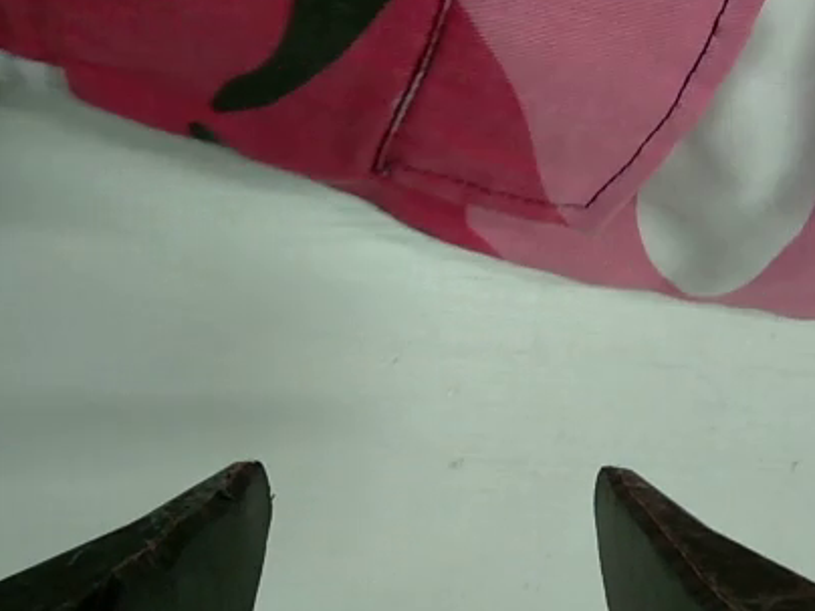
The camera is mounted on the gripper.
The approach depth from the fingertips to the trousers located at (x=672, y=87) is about 5.7 cm.
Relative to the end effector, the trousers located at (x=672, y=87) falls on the right.
